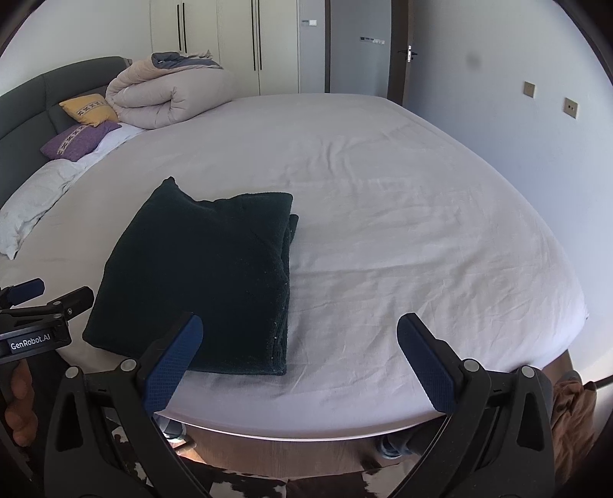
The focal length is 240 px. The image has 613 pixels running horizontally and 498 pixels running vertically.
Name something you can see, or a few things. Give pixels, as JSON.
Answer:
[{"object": "bed", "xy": [383, 230]}, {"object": "grey headboard", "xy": [27, 107]}]

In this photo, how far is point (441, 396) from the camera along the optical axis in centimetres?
7.0

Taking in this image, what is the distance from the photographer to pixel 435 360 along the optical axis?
0.079 meters
